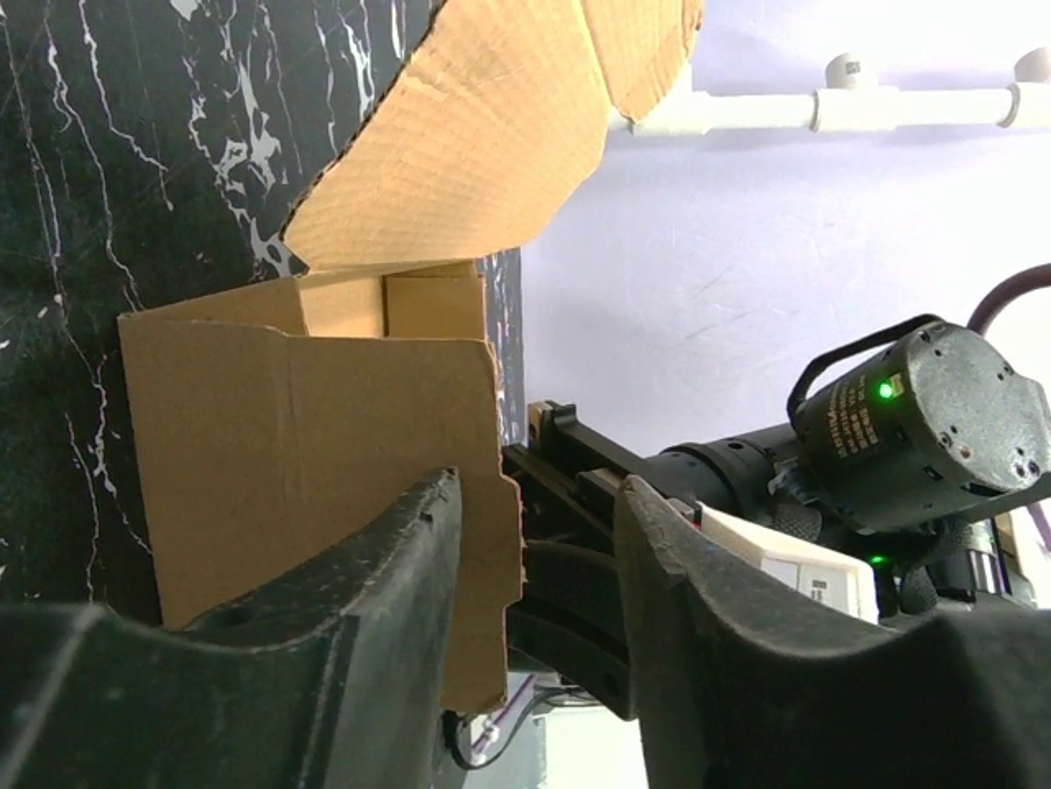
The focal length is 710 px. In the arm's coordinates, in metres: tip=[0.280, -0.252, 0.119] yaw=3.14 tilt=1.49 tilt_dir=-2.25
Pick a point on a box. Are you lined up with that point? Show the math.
Box: pixel (314, 378)
Where the gripper would land if lowered straight down: (75, 477)
Offset right in the picture: about 0.000 m
Offset up in the picture: about 0.023 m
Picture right, in the arm's axes = (cos(yaw), sin(yaw)) = (cos(3.14), sin(3.14)) = (-1.000, 0.002)
Picture up, in the arm's axes = (-sin(yaw), cos(yaw)) = (-0.002, -1.000)
Move = offset right * picture right + offset up * picture up = 0.000 * (-1.000, 0.002) + 0.023 * (-0.002, -1.000) = (0.000, -0.023) m
New position = tip + move = (0.280, -0.252) + (0.000, -0.023) = (0.280, -0.275) m
Length of the move = sqrt(0.000^2 + (-0.023)^2) = 0.023 m
Lined up (within 0.02 m)? 0.023 >= 0.02, so no
